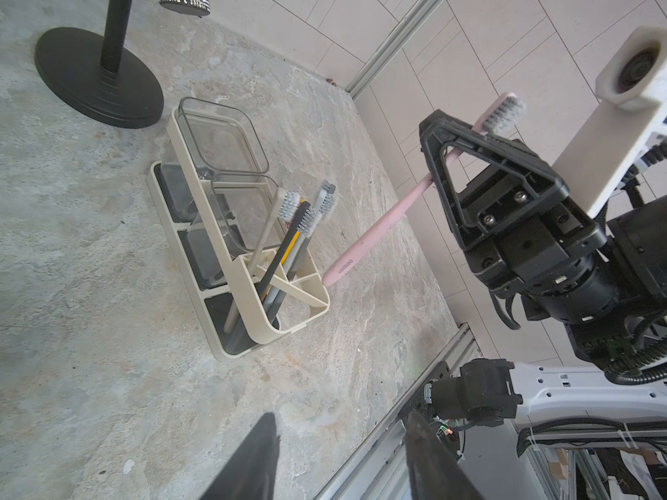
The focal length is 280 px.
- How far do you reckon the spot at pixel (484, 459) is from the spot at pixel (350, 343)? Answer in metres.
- 0.389 m
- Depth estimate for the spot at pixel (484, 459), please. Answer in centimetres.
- 53.0 cm
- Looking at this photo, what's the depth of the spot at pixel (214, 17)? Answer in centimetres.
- 55.2 cm
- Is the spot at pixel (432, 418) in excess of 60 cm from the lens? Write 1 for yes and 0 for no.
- 0
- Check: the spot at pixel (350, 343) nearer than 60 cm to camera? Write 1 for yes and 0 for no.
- 1
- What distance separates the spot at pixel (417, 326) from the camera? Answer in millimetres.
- 573 mm
